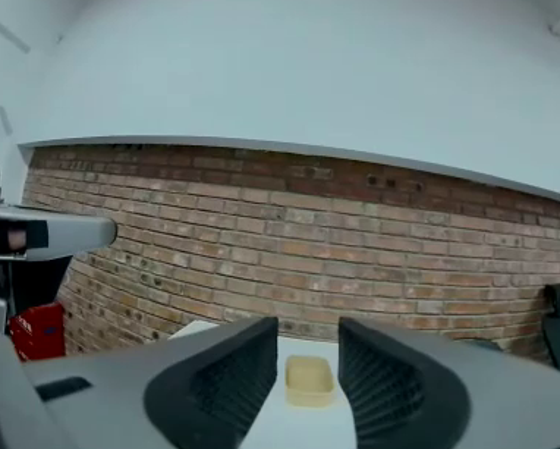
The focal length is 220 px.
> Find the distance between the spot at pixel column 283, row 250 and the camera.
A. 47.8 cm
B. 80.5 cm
B
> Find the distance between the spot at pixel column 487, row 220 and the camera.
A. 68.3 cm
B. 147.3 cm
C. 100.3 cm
A
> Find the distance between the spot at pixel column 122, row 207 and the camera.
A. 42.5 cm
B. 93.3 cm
B
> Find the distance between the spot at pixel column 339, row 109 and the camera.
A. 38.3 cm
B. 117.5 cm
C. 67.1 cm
C
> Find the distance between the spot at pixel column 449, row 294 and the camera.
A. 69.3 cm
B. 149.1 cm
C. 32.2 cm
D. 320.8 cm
A
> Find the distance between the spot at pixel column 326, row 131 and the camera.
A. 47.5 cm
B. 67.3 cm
B
